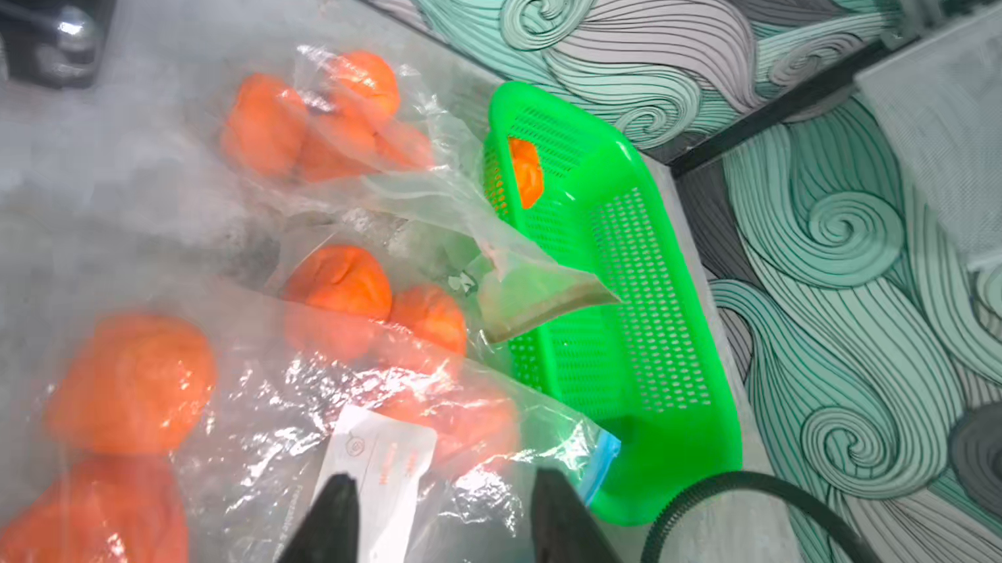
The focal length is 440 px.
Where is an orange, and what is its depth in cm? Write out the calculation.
Pixel: (265, 126)
Edge pixels: (250, 168), (284, 83)
Span in the image = sqrt((284 - 250)^2 + (168 - 83)^2) = 92 px
Real span: about 6.2 cm
Distance = focal length * real span / span in the image = 440 * 6.2 / 92 = 29.7 cm
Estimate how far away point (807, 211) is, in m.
0.719
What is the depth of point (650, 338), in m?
0.501
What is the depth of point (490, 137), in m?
0.415
